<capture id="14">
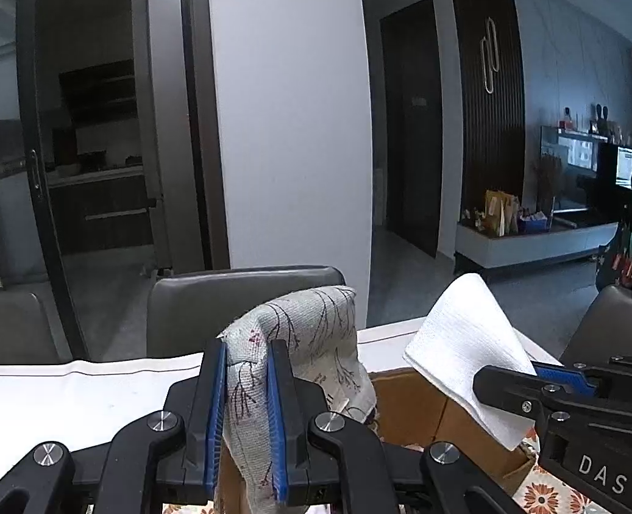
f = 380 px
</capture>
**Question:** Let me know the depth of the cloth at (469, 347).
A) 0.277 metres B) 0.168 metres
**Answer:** B)

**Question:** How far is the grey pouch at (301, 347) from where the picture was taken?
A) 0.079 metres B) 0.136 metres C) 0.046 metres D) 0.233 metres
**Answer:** B)

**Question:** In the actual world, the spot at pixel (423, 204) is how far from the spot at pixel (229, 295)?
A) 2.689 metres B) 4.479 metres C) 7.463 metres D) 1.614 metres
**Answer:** A)

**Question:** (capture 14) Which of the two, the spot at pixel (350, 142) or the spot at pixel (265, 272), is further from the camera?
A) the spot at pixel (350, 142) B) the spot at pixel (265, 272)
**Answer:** A)

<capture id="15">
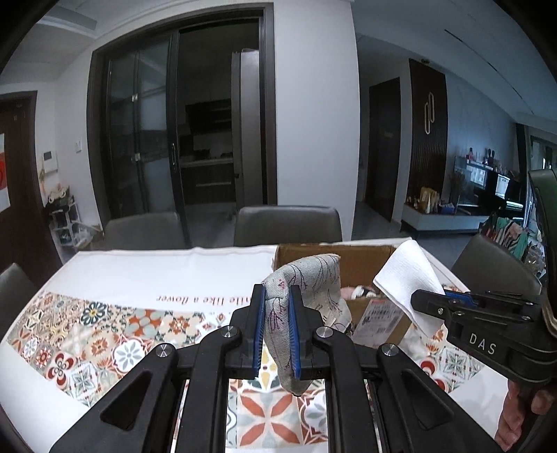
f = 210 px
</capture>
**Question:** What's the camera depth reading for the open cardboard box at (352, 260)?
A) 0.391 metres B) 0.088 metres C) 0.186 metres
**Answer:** A)

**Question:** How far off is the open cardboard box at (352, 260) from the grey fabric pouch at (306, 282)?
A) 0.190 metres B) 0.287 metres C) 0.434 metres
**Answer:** B)

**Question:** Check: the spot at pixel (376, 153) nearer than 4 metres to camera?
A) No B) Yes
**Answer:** B)

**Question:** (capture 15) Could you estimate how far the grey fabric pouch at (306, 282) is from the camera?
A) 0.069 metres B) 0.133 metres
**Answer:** B)

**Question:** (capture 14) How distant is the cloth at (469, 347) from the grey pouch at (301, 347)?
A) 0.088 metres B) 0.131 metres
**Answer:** A)

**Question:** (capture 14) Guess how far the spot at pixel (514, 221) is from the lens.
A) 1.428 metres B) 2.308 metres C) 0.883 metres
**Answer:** B)

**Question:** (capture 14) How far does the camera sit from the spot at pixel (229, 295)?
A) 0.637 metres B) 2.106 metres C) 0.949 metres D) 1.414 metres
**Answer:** A)

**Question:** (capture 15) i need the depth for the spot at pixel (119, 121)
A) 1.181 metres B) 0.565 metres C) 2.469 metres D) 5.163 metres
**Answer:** A)

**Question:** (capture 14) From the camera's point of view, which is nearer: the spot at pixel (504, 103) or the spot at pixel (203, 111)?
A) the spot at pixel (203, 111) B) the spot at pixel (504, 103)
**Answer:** A)

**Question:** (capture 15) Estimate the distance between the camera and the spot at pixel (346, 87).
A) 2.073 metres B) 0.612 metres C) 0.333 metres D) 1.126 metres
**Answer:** D)

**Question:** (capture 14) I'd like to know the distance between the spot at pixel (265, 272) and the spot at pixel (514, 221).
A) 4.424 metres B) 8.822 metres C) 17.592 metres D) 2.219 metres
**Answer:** D)

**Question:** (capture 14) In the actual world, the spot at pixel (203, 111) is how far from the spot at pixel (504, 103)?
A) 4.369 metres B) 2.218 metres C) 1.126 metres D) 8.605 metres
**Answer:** B)

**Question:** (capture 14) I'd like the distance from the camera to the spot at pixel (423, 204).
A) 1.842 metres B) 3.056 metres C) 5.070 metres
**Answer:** B)

